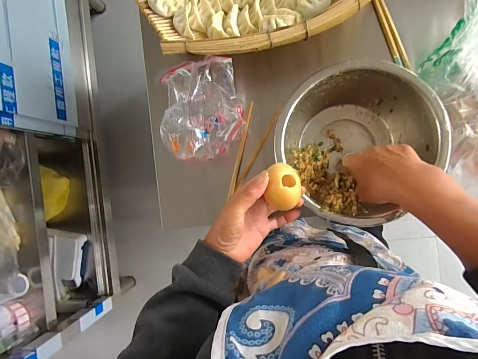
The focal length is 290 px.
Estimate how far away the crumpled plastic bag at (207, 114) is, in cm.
49.9
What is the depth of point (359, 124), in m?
0.403
